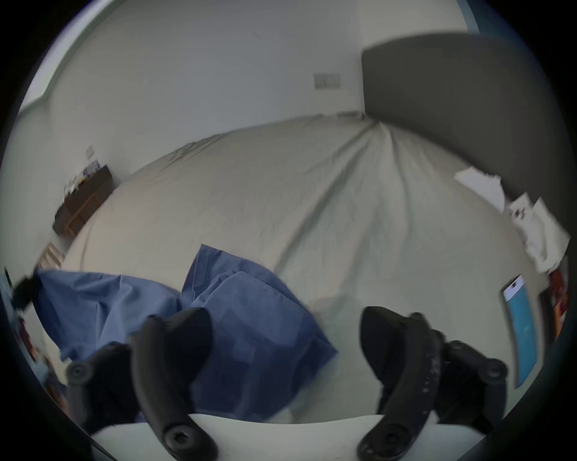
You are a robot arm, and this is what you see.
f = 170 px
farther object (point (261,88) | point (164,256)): point (261,88)
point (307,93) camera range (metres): 0.854
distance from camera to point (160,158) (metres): 1.009
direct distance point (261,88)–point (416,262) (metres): 1.181
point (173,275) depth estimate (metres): 0.212
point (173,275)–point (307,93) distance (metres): 1.182
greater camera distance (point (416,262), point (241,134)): point (241,134)
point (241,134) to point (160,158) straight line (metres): 0.776
